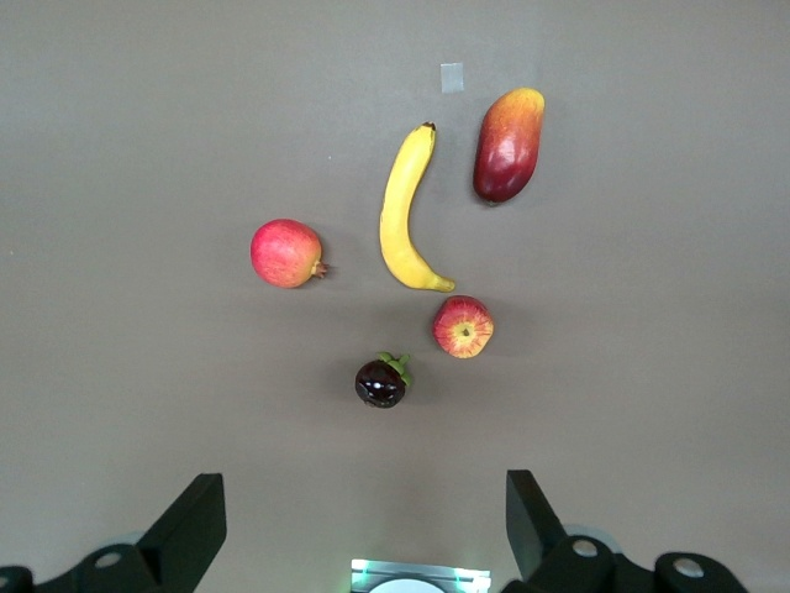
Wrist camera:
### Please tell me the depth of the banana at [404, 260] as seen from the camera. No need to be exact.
approximately 54 centimetres

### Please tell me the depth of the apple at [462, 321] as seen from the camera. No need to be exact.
approximately 53 centimetres

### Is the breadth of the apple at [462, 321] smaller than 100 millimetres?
yep

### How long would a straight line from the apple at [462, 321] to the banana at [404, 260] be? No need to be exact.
approximately 10 centimetres

